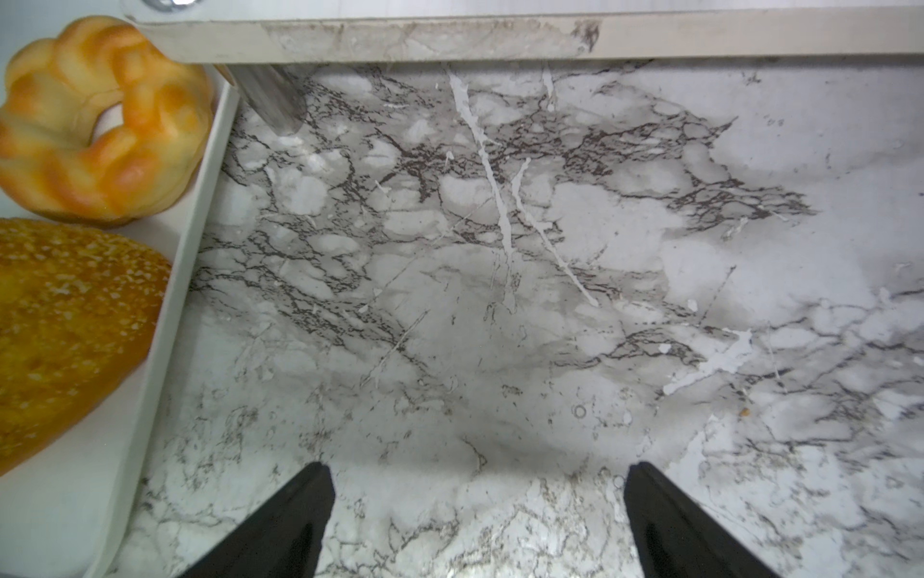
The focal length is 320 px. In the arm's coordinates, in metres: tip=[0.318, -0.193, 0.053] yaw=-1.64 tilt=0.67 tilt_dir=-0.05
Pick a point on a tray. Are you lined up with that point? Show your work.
Tray: pixel (88, 506)
Going straight down, the gripper lands at: (473, 440)
Offset right in the image ≈ -0.170 m
Offset up in the image ≈ -0.026 m
Image right, in the arm's axes = (cos(yaw), sin(yaw)) = (cos(-1.64), sin(-1.64)) = (-0.069, -0.998)
Image up, in the arm's axes = (-sin(yaw), cos(yaw)) = (0.998, -0.069)
Move = offset right × image right + offset up × image up = -0.170 × (-0.069, -0.998) + (-0.026) × (0.998, -0.069) = (-0.014, 0.171) m
Goal = tip + move = (0.318, -0.193) + (-0.014, 0.171) = (0.304, -0.022) m
Distance to move = √((-0.014)² + 0.171²) = 0.172 m
Lined up (within 0.02 m)? 0.172 ≥ 0.02, so no
